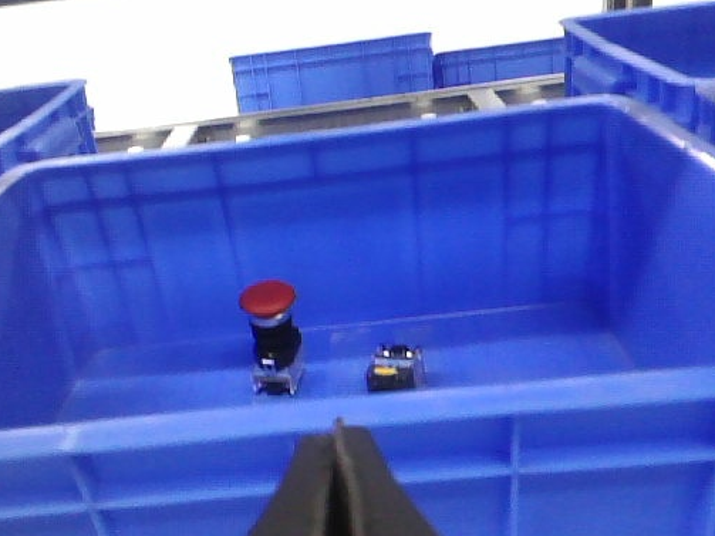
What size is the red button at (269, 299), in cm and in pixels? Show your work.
True size ≈ 3.6 cm
Edge pixels: (240, 299), (294, 299)
Size in the image = 294 - 240 = 54 px
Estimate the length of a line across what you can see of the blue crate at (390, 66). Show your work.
True size ≈ 38.5 cm
Edge pixels: (235, 85), (431, 60)
Size in the image = √((431 - 235)² + (85 - 60)²) = 198 px
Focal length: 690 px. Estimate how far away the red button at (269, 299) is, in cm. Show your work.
Distance = focal length · true size / size in the image = 690 · 3.6 / 54 = 46.0 cm
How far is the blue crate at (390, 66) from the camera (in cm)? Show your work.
Distance = focal length · true size / size in the image = 690 · 38.5 / 198 = 134.2 cm
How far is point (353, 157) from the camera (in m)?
0.478
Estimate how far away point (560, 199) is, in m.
0.492
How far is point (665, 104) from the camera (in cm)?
50.0
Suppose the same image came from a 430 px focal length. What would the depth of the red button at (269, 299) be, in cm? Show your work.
Distance = focal length · true size / size in the image = 430 · 3.6 / 54 = 28.7 cm
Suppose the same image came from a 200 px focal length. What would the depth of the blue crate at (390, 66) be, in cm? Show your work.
Distance = focal length · true size / size in the image = 200 · 38.5 / 198 = 38.9 cm
